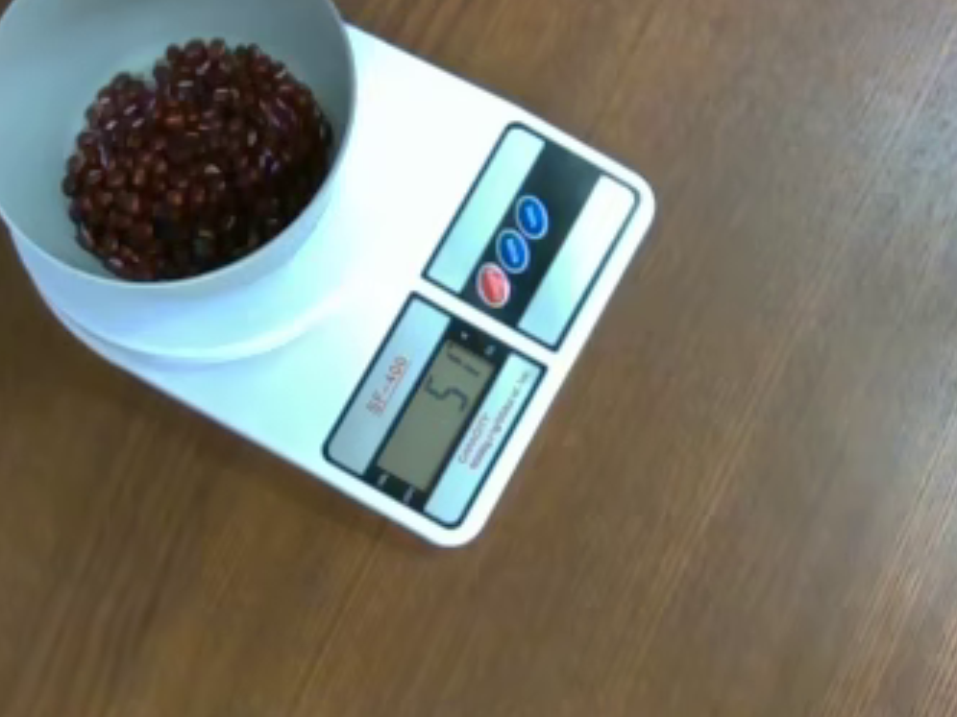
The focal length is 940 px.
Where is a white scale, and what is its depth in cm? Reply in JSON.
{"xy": [453, 274], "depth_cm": 33.6}
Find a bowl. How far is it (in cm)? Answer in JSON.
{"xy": [93, 18], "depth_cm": 31.2}
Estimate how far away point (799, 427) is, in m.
0.341
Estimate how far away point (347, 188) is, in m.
0.331
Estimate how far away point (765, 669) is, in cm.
33.0
